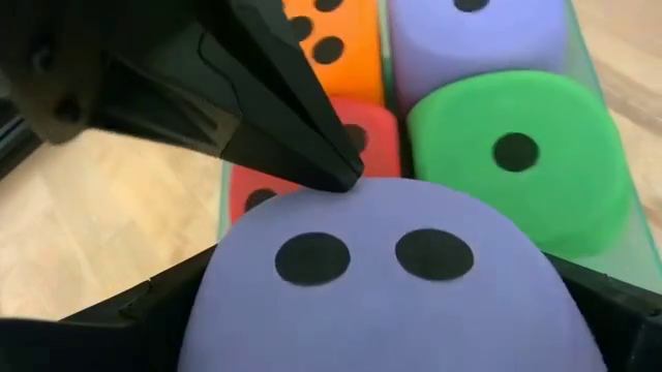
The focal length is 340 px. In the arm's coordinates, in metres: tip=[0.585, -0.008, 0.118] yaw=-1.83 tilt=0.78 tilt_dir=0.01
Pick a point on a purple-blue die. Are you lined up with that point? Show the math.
Purple-blue die: pixel (388, 284)
Going straight down, the gripper lands at: (364, 247)
Offset right in the image ≈ 0.011 m
Offset up in the image ≈ -0.017 m
Image right, in the arm's axes = (cos(yaw), sin(yaw)) = (cos(-1.83), sin(-1.83)) = (-0.256, -0.967)
Image up, in the arm's axes = (-sin(yaw), cos(yaw)) = (0.967, -0.256)
Move = offset right × image right + offset up × image up = 0.011 × (-0.256, -0.967) + (-0.017) × (0.967, -0.256) = (-0.019, -0.006) m
Goal = tip + move = (0.585, -0.008) + (-0.019, -0.006) = (0.566, -0.014) m
Distance to move = √((-0.019)² + (-0.006)²) = 0.01992 m
Lined up (within 0.02 m)? 0.01992 < 0.02, so yes
